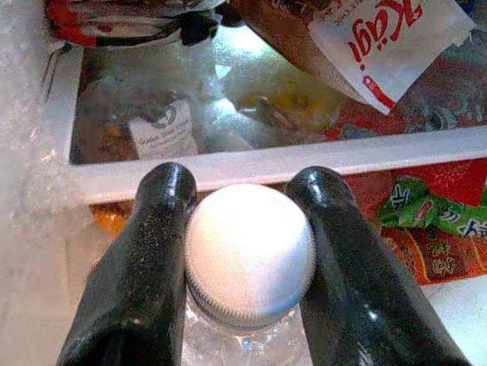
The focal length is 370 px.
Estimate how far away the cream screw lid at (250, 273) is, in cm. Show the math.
Physical size ~ 3.1 cm
Opposite edges: (250, 185), (250, 327)
Size in pixels = 327 - 185 = 142 px
Distance = focal length * physical size / size in pixels = 370 * 3.1 / 142 = 8.1 cm
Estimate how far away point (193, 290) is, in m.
0.073
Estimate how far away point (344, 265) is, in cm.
6.4
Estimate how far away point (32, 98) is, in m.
0.216
